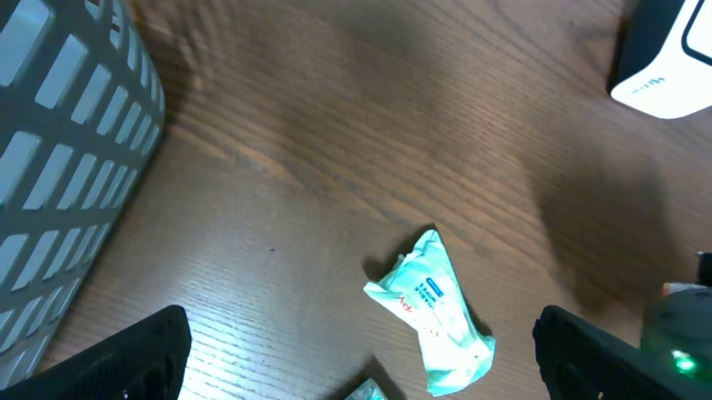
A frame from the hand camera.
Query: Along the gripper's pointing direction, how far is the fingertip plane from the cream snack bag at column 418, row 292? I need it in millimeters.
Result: 146 mm
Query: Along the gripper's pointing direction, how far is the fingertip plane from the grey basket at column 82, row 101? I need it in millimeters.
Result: 67 mm
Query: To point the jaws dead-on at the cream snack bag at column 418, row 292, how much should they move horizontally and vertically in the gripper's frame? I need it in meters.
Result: right 0.046 m / down 0.112 m
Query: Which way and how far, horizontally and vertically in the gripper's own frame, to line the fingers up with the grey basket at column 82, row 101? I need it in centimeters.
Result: left 10.3 cm / up 4.6 cm
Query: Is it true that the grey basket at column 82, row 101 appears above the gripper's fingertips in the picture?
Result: yes
